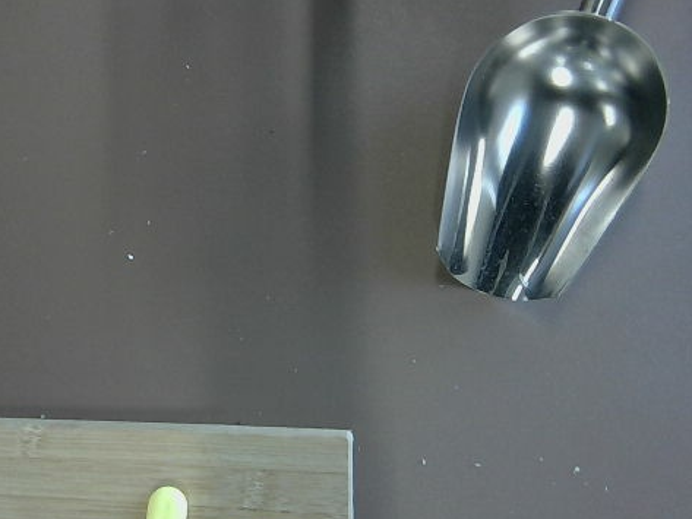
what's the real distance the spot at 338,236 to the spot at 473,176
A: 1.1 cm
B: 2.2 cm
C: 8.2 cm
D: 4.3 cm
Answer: C
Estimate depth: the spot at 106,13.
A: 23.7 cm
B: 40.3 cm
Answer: B
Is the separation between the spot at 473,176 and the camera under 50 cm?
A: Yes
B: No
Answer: A
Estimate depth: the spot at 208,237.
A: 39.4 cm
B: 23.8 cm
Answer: A
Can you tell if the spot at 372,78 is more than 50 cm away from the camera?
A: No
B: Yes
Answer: A
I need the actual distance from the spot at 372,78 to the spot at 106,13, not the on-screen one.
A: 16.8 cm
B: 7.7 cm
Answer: A
